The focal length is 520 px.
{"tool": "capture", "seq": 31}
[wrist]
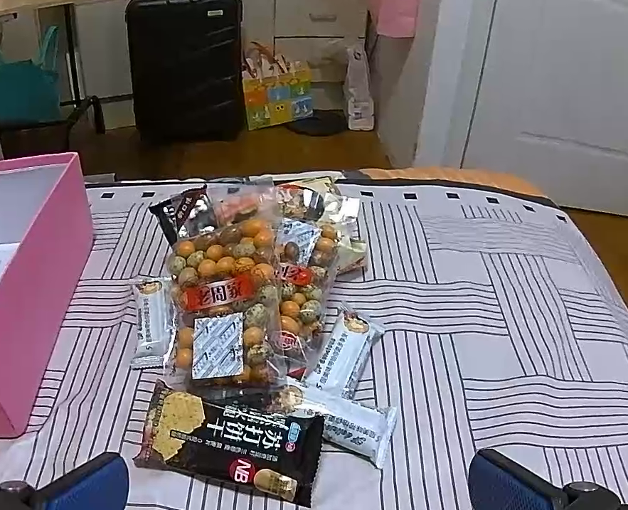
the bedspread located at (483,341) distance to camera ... 17.9 in
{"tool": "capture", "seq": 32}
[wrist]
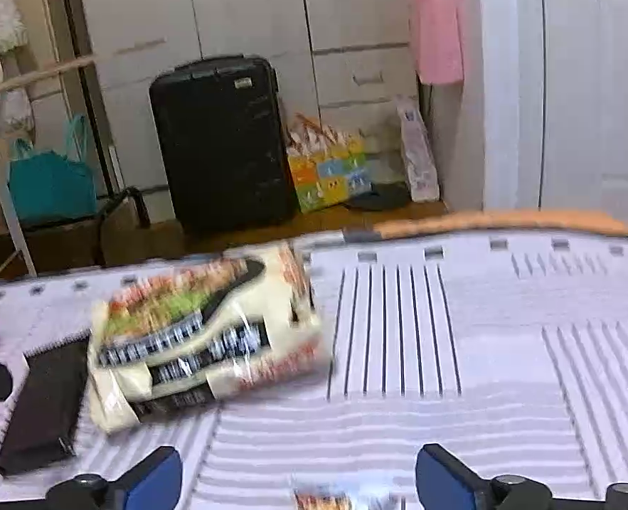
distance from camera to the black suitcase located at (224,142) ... 59.1 in
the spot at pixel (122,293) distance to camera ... 13.8 in
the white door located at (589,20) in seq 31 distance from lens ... 48.5 in
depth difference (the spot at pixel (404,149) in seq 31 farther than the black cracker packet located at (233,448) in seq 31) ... 49.4 in
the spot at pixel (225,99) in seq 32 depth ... 56.7 in
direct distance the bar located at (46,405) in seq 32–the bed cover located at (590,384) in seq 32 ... 12.5 in
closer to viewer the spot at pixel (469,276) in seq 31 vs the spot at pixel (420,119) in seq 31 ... The spot at pixel (469,276) in seq 31
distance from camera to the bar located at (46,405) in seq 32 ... 11.1 in
